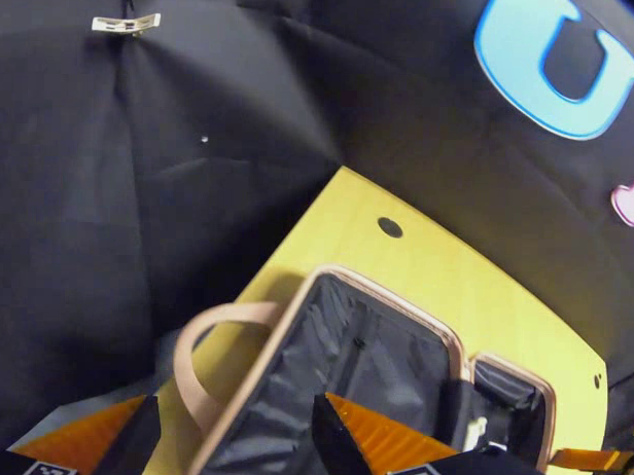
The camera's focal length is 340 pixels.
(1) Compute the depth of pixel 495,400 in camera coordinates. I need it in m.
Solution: The depth is 0.390 metres.
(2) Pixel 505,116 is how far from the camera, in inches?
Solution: Somewhere near 18.0 inches.
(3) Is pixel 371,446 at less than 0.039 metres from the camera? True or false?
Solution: False.
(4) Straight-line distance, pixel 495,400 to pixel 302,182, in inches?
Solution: About 25.8 inches, straight-line.
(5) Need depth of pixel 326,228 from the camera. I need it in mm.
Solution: 561 millimetres or so.
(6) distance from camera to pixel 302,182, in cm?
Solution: Estimated at 78.7 centimetres.
